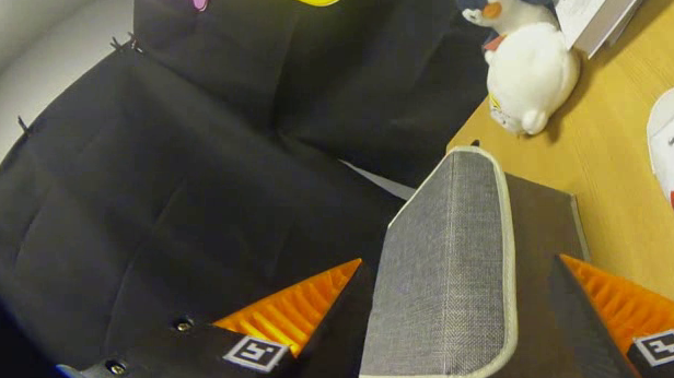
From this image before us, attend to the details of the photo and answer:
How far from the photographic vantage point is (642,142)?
270 mm

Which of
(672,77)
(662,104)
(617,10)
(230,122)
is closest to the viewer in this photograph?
(662,104)

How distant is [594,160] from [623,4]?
9.03 inches

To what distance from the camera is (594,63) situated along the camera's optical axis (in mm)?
371

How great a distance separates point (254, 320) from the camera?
11.3 centimetres

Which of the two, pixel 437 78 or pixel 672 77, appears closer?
pixel 672 77

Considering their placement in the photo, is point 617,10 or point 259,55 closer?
point 617,10

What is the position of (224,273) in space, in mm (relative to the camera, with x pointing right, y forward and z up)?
(-318, 926, -267)

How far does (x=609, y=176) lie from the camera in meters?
0.315

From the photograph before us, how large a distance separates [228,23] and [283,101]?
347 mm

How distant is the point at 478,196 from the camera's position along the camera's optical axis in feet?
0.922

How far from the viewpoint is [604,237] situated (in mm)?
299

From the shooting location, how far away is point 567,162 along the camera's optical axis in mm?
406

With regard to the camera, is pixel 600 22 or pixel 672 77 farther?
pixel 600 22

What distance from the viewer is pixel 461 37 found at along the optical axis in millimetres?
768

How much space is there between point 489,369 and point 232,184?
0.988 metres

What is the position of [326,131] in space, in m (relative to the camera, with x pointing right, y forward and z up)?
(-0.038, 1.197, 0.216)

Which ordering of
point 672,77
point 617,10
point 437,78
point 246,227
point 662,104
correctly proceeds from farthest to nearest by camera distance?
point 246,227
point 437,78
point 617,10
point 672,77
point 662,104

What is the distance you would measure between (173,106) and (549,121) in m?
1.147

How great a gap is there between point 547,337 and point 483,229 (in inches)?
4.51

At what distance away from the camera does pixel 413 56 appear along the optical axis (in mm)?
862

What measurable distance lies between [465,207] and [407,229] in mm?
109

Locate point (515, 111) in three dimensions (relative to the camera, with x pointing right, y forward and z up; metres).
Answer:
(0.256, 0.460, 0.125)
